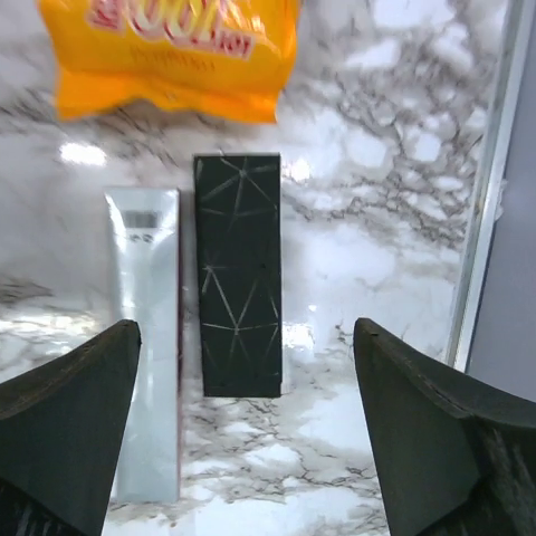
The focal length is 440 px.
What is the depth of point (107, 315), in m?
0.309
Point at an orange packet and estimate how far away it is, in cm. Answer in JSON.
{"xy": [211, 56], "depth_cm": 22.7}
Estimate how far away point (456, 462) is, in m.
0.072
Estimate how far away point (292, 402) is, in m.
0.337
